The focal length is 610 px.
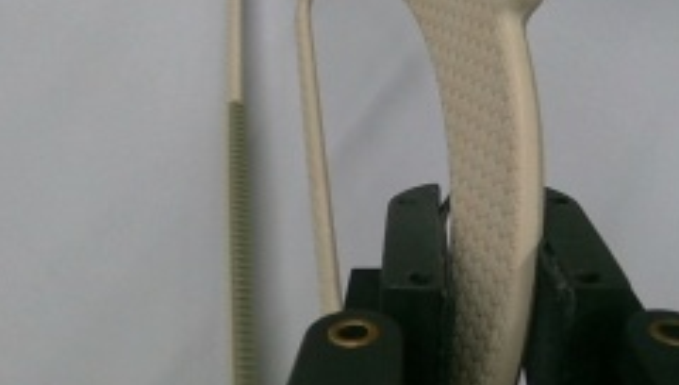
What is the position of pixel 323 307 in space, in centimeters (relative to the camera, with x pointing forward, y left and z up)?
(17.7, 0.4, -3.3)

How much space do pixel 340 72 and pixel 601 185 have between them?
10.1 centimetres

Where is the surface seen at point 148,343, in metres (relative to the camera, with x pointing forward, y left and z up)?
(0.185, 0.055, -0.044)

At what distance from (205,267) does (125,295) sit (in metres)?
0.03

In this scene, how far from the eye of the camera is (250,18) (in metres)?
0.25

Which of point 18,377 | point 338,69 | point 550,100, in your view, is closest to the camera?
point 18,377

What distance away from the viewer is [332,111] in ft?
0.72

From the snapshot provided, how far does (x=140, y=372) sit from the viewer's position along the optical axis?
18.1 cm

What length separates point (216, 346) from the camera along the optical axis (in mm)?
181

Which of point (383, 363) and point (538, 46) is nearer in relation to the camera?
point (383, 363)

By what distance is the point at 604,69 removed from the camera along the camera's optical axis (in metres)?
0.21

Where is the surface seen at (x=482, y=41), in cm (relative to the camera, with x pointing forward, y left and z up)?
(8.1, -1.9, 2.0)

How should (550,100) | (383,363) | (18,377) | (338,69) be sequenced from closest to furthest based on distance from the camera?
(383,363) < (18,377) < (550,100) < (338,69)

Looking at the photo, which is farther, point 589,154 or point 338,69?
point 338,69

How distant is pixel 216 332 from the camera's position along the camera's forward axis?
183 millimetres

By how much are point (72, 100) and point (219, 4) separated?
0.07 metres

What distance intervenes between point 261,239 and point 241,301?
0.02m

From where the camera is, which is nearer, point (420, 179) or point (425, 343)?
point (425, 343)

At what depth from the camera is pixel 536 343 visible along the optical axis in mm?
77

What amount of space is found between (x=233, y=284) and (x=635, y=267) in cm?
11.9

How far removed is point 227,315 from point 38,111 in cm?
11.7

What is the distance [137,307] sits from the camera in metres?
0.19

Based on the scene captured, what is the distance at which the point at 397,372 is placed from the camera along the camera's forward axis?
6.3 cm
